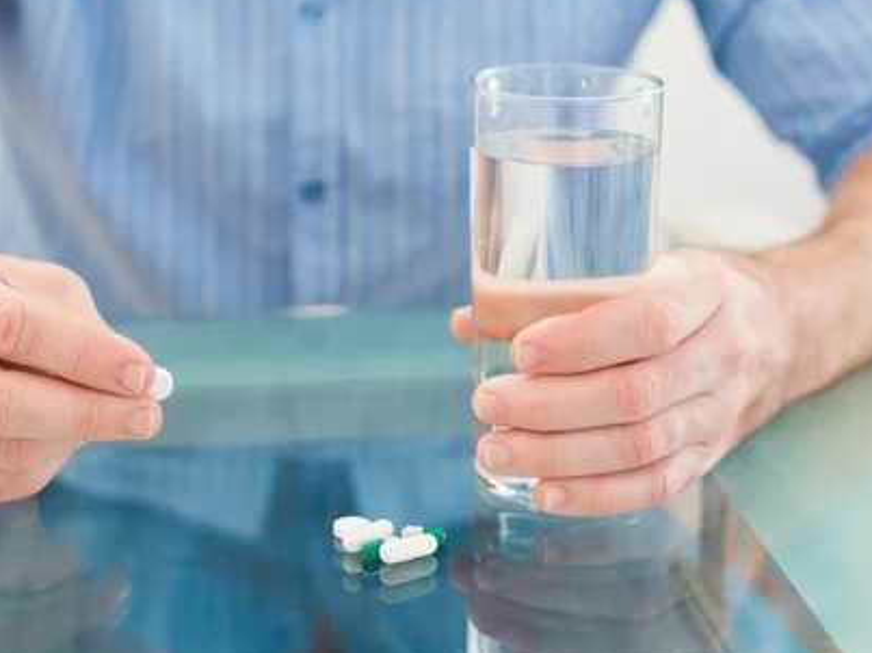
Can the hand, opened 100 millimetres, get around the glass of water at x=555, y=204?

Yes.

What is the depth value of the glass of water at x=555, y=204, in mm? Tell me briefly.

Approximately 772 millimetres.

